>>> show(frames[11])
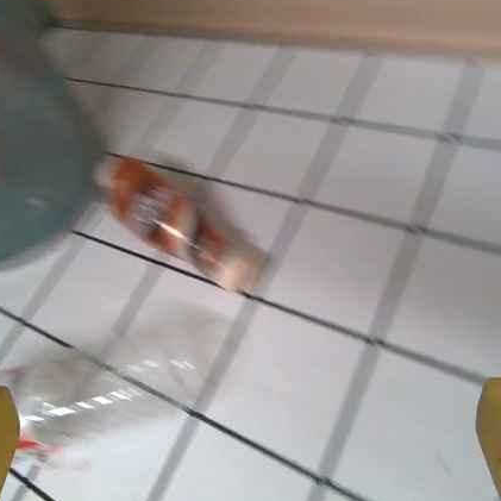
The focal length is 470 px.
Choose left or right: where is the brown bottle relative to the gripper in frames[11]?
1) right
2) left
2
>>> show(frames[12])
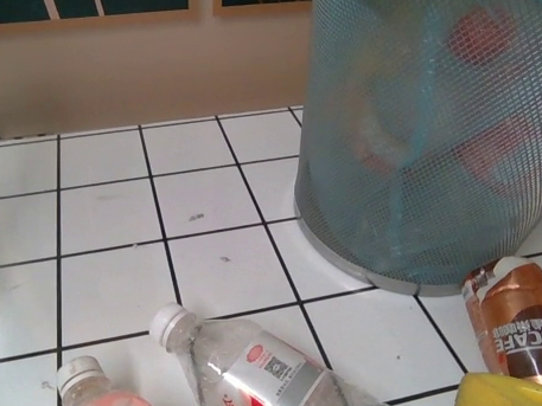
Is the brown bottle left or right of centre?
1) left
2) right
2
